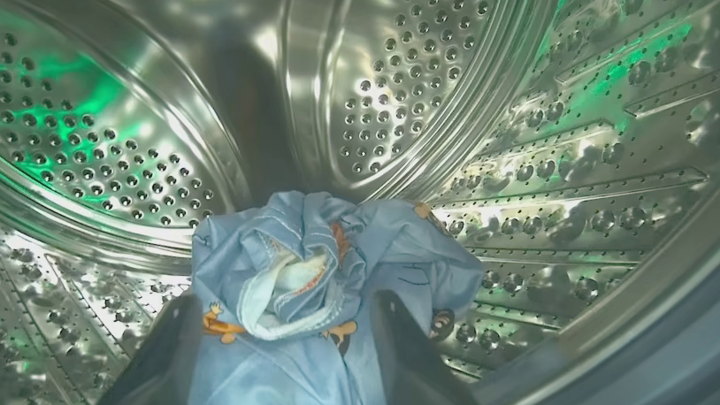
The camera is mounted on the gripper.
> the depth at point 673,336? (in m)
0.131 metres
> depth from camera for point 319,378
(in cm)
19.0 centimetres
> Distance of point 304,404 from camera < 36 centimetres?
Yes
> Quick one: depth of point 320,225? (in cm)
20.6 centimetres
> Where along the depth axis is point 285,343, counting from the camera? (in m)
0.195 metres
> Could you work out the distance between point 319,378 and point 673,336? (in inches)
5.0 inches
